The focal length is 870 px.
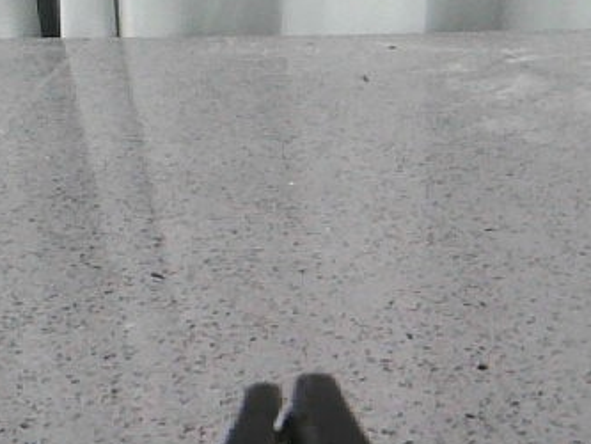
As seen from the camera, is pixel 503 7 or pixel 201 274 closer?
pixel 201 274

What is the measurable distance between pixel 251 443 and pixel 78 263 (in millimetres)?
257

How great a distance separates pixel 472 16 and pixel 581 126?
22.7 cm

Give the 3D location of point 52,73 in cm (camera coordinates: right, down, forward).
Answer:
(-16.0, -9.8, 57.5)

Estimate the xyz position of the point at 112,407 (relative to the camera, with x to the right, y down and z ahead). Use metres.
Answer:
(-0.054, 0.055, 0.259)

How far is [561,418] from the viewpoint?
251 mm

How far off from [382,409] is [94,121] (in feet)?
0.96

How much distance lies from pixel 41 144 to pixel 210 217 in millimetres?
135

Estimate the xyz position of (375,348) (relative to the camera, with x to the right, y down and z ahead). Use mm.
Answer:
(26, 41, 283)

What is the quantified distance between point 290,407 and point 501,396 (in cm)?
16.7

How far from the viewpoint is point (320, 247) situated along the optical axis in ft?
1.14

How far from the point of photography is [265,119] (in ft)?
1.59

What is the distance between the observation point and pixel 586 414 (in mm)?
252

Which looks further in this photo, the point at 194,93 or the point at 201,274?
the point at 194,93

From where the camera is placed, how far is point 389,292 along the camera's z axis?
314mm

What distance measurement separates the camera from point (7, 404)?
0.861 feet

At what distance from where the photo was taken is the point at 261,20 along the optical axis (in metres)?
0.66

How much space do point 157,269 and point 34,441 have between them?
0.10 meters

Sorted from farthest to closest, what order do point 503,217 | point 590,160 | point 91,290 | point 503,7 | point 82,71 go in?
point 503,7 → point 82,71 → point 590,160 → point 503,217 → point 91,290

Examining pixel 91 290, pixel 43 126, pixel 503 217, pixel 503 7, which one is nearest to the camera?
pixel 91 290

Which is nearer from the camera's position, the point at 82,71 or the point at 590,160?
the point at 590,160

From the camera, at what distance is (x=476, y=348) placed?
0.28 metres

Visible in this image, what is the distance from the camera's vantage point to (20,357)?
0.929 ft
